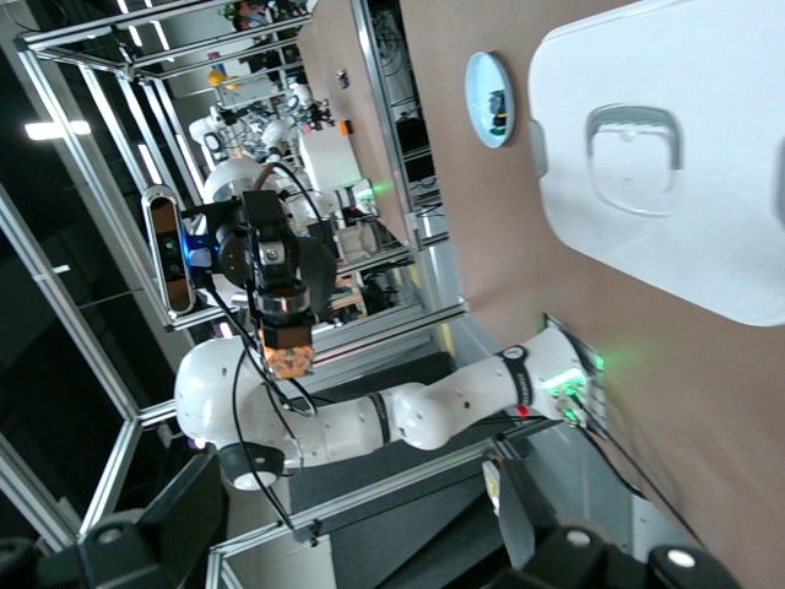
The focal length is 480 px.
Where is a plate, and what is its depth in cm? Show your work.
Pixel: (488, 88)
Endpoints: (484, 53), (495, 147)
Apparent size = √((495 − 484)² + (147 − 53)²) = 95 px
Actual size ≈ 18.0 cm
Distance from the camera = focal length × actual size ÷ apparent size = 480 × 18.0 ÷ 95 = 90.9 cm
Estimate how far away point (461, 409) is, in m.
0.926
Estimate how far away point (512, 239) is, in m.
1.107
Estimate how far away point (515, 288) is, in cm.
117.8
